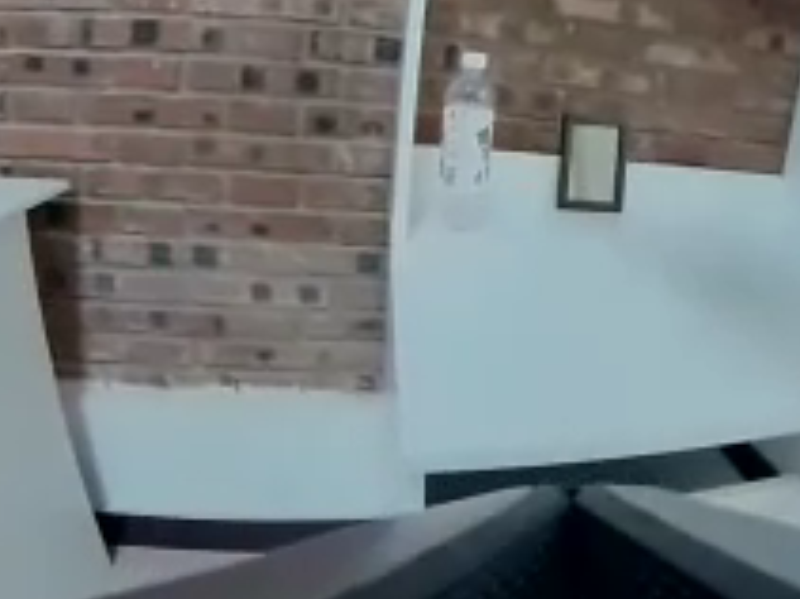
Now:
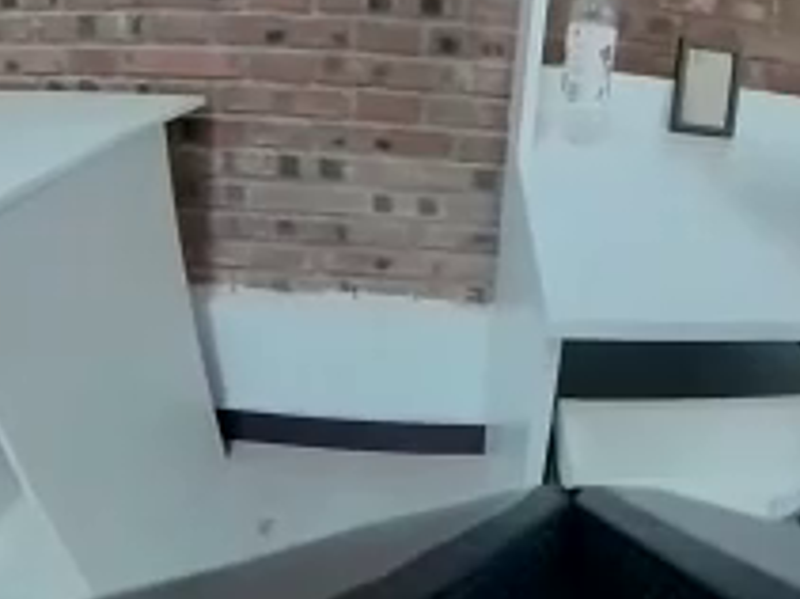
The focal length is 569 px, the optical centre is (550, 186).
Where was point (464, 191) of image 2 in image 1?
[348, 276]
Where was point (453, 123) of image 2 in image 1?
[332, 205]
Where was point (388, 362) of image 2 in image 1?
[276, 458]
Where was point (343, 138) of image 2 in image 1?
[216, 223]
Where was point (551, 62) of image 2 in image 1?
[429, 144]
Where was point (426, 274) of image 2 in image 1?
[311, 364]
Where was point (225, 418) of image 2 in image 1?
[106, 523]
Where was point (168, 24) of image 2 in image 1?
[33, 102]
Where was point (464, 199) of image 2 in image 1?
[348, 284]
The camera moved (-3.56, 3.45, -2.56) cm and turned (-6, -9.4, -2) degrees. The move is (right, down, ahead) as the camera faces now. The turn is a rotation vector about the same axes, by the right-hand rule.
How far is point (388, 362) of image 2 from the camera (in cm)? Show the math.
Same point in image 1: (276, 458)
Lens distortion: too large to triangulate
Depth ≈ 107.0 cm
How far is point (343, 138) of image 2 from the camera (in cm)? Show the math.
Same point in image 1: (216, 223)
Lens distortion: too large to triangulate
Depth ≈ 94.7 cm
